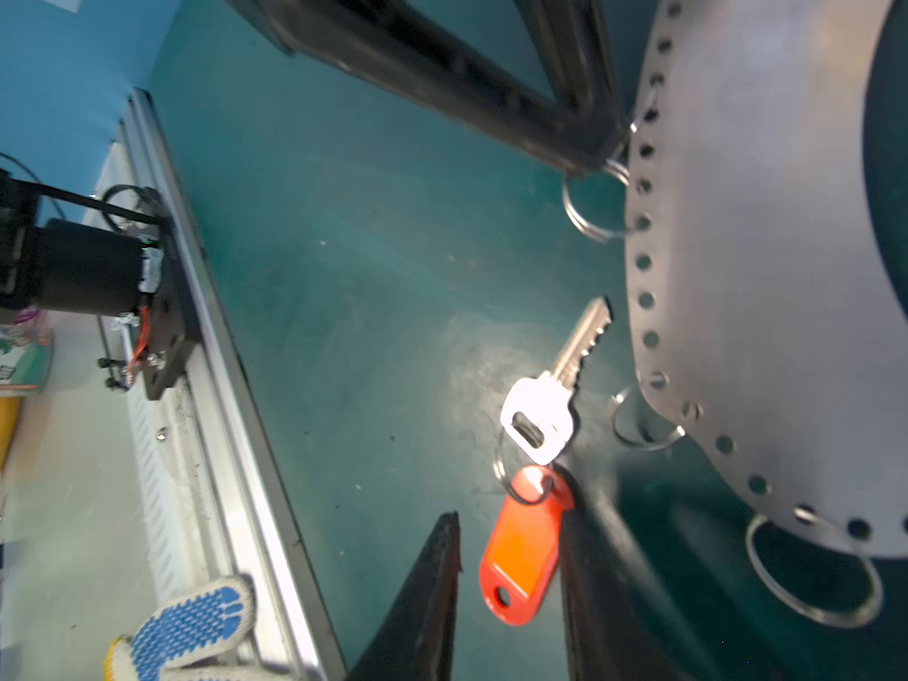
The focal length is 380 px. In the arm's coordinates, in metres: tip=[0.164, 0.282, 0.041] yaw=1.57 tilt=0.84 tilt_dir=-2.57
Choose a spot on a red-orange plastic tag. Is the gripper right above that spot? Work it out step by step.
Red-orange plastic tag: at (523, 548)
Where the gripper would land: (540, 506)
Error right in the image ≈ -0.006 m
Error up in the image ≈ -0.012 m
Image right, in the arm's axes = (cos(yaw), sin(yaw)) = (cos(1.57), sin(1.57)) = (0.001, 1.000)
Image up, in the arm's axes = (-sin(yaw), cos(yaw)) = (-1.000, 0.001)
Move = error right × image right + error up × image up = -0.006 × (0.001, 1.000) + (-0.012) × (-1.000, 0.001) = (0.012, -0.006) m
Goal = tip + move = (0.164, 0.282) + (0.012, -0.006) = (0.176, 0.276) m
Length of the move = √(0.012² + (-0.006)²) = 0.013 m
Lined up (within 0.02 m)? 0.013 < 0.02, so yes
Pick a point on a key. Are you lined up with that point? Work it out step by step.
Key: at (551, 389)
Where the gripper would land: (540, 506)
Error right in the image ≈ 0.003 m
Error up in the image ≈ 0.032 m
Image right, in the arm's axes = (cos(yaw), sin(yaw)) = (cos(1.57), sin(1.57)) = (0.001, 1.000)
Image up, in the arm's axes = (-sin(yaw), cos(yaw)) = (-1.000, 0.001)
Move = error right × image right + error up × image up = 0.003 × (0.001, 1.000) + 0.032 × (-1.000, 0.001) = (-0.032, 0.003) m
Goal = tip + move = (0.164, 0.282) + (-0.032, 0.003) = (0.132, 0.285) m
Length of the move = √((-0.032)² + 0.003²) = 0.032 m
Lined up (within 0.02 m)? 0.032 ≥ 0.02, so no
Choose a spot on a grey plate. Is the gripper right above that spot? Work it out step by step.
Grey plate: at (783, 265)
Where the gripper would land: (540, 506)
Error right in the image ≈ 0.067 m
Error up in the image ≈ 0.060 m
Image right, in the arm's axes = (cos(yaw), sin(yaw)) = (cos(1.57), sin(1.57)) = (0.001, 1.000)
Image up, in the arm's axes = (-sin(yaw), cos(yaw)) = (-1.000, 0.001)
Move = error right × image right + error up × image up = 0.067 × (0.001, 1.000) + 0.060 × (-1.000, 0.001) = (-0.060, 0.067) m
Goal = tip + move = (0.164, 0.282) + (-0.060, 0.067) = (0.104, 0.349) m
Length of the move = √((-0.060)² + 0.067²) = 0.090 m
Lined up (within 0.02 m)? 0.090 ≥ 0.02, so no
